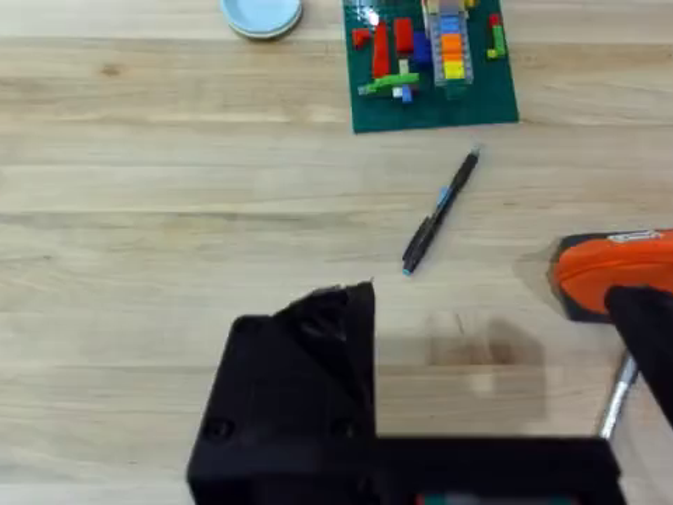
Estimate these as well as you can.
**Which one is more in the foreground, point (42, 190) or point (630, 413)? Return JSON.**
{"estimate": "point (630, 413)"}

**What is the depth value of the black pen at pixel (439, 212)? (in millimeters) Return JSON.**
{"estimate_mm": 458}

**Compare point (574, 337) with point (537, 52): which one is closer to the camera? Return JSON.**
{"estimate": "point (574, 337)"}

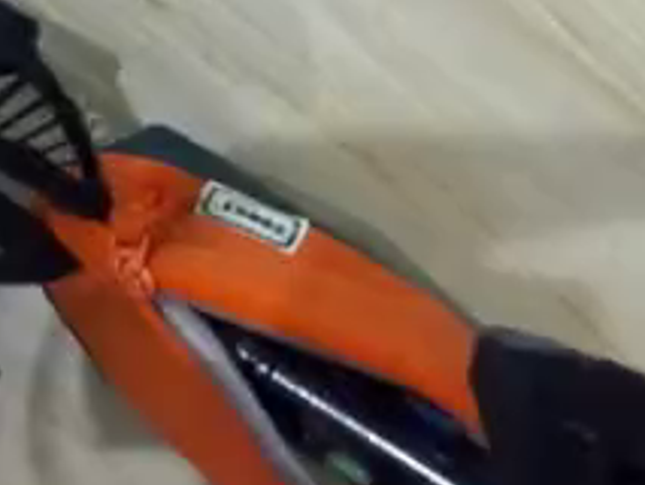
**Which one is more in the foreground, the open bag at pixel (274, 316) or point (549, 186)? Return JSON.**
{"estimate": "open bag at pixel (274, 316)"}

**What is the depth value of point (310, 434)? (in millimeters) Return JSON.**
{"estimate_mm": 375}

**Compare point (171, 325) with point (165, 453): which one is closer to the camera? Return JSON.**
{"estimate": "point (171, 325)"}

